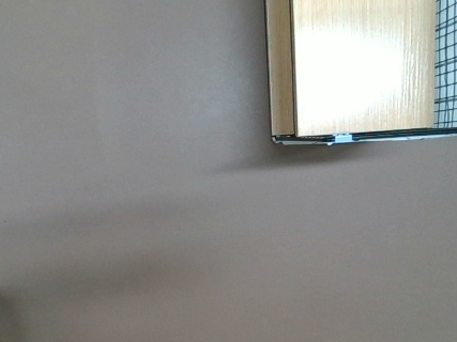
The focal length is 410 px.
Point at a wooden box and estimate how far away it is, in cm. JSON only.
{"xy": [368, 44], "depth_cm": 44.6}
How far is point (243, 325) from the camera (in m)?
0.66
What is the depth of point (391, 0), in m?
0.44
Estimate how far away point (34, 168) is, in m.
0.62
